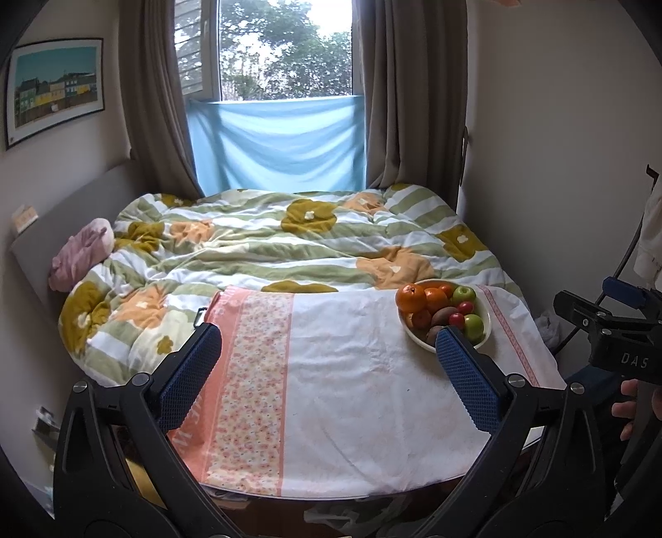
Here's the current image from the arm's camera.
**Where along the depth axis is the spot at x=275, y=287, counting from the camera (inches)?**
I'd say 33.1 in.

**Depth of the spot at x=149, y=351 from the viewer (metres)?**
I'd estimate 0.594 m.

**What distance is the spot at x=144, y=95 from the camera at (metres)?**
It's roughly 1.003 m from the lens.

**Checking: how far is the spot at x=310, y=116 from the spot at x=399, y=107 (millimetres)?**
Just about 569 mm.

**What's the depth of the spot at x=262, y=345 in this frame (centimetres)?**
Roughly 44.0 cm.

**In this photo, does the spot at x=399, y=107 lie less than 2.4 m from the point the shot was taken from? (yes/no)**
Yes

